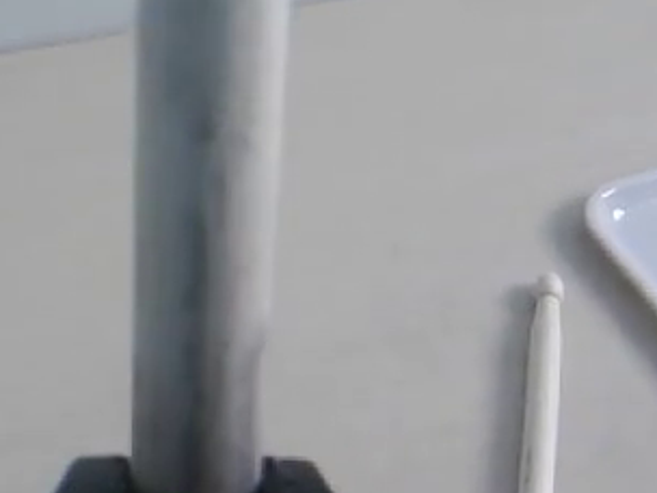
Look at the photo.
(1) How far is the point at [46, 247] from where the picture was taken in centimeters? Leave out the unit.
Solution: 54.5
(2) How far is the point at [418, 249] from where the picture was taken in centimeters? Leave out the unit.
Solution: 56.9
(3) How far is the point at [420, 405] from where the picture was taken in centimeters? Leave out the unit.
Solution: 50.4
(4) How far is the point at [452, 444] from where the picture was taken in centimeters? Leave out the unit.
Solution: 49.2
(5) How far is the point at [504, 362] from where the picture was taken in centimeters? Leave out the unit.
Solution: 52.5
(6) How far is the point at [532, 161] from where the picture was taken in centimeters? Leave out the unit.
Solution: 62.1
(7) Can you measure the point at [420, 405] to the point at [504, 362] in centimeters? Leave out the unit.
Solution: 5.0
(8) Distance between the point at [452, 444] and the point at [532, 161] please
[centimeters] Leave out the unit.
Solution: 19.7
